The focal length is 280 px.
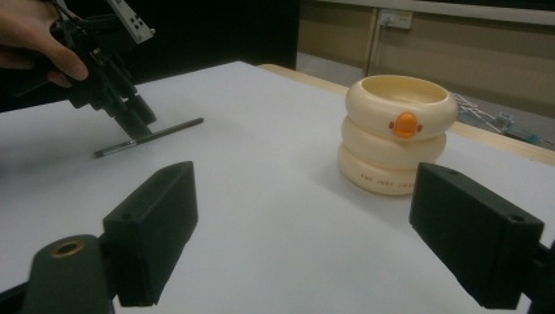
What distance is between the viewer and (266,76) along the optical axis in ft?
1.979

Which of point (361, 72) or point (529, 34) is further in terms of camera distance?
point (361, 72)

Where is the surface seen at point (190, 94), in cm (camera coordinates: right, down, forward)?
(-15.6, -11.5, 51.5)

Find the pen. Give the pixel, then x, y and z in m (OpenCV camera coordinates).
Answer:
(148, 138), at (-0.172, -0.027, 0.382)

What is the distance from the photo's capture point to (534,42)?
1.175 metres

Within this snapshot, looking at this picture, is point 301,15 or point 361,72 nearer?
point 361,72

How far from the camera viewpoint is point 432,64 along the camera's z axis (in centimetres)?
139.5

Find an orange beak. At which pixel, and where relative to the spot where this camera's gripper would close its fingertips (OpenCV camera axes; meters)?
(407,124), offset (0.101, -0.036, 0.125)

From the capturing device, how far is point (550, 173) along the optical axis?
33.3cm

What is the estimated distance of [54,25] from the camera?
0.912 ft

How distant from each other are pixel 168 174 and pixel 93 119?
0.427m

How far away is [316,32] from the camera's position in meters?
1.828

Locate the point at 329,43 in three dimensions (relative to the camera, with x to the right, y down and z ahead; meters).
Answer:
(0.332, -0.718, 1.778)

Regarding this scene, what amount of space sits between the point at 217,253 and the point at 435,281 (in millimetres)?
169

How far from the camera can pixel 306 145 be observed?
1.231 feet

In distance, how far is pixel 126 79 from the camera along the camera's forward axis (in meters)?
0.335

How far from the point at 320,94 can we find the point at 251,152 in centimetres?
22.7

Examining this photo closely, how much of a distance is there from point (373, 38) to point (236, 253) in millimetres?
1587
